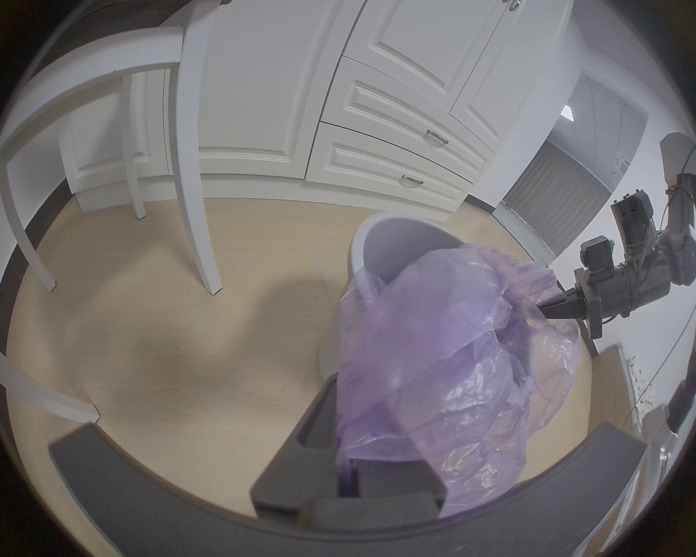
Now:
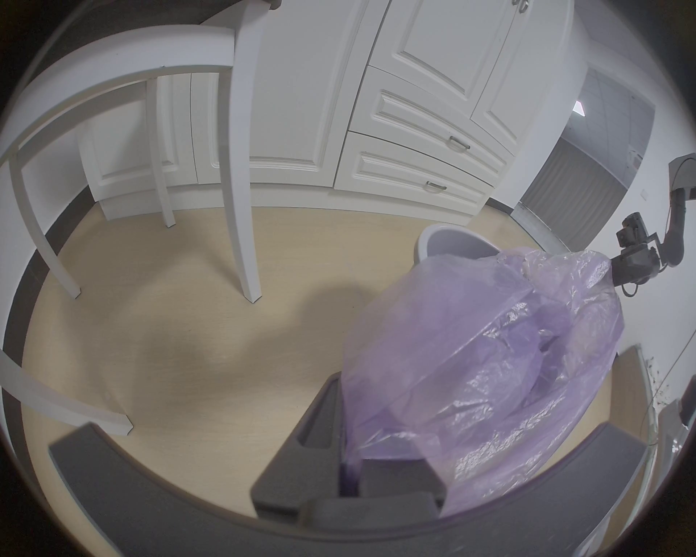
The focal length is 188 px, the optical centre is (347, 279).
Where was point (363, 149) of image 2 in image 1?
[336, 141]
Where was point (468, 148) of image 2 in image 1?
[446, 143]
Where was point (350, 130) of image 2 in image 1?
[322, 120]
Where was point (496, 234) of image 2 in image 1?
[475, 231]
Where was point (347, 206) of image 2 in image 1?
[319, 199]
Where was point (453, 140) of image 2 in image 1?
[430, 134]
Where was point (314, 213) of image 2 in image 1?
[285, 205]
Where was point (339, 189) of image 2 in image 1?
[311, 180]
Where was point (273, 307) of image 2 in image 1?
[233, 299]
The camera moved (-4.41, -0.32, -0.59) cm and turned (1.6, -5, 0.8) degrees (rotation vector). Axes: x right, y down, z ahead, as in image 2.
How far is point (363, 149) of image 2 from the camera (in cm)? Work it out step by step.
In image 1: (336, 141)
Lens distortion: too large to triangulate
Depth by eye ≈ 47.9 cm
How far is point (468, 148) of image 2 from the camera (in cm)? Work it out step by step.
In image 1: (446, 143)
Lens distortion: too large to triangulate
Depth by eye ≈ 51.9 cm
